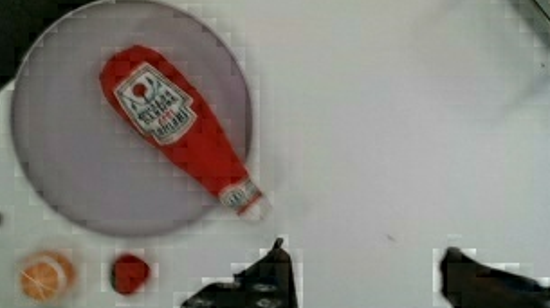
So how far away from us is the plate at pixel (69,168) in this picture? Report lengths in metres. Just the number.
0.564

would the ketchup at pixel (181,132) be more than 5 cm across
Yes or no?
Yes

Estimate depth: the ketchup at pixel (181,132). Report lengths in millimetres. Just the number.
529

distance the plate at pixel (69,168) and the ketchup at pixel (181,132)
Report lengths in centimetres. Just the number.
12.8

